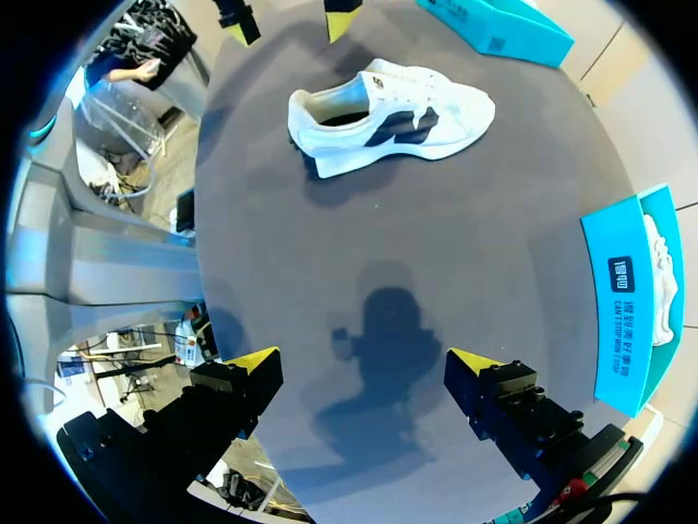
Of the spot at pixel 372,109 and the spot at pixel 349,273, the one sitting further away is the spot at pixel 349,273.
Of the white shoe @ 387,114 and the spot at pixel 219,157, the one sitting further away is the spot at pixel 219,157.
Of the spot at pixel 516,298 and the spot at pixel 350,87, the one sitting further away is the spot at pixel 516,298.
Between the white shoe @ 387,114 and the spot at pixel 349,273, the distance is 7.7 inches.
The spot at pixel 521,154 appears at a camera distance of 10.7 inches.
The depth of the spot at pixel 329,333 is 11.3 inches.
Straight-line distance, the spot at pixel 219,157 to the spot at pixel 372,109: 12.0 inches.
